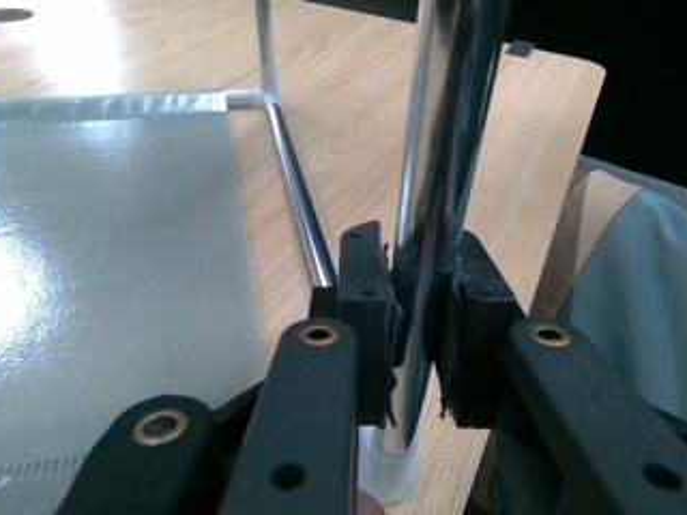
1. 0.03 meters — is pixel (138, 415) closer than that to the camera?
no
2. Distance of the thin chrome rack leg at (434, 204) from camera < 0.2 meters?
yes
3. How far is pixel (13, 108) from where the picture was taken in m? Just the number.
0.295
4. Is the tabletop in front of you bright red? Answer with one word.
No
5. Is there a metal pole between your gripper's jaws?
Yes, a shiny metal pole is between the jaws.
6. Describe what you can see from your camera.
My black gripper jaws are on either side of a shiny metal pole above a light wood-grain tabletop. To the left, a glossy grey woven sheet is attached to a frame of metal bars. A blue-grey padded surface, possibly a chair, is visible past the table's edge on the right.
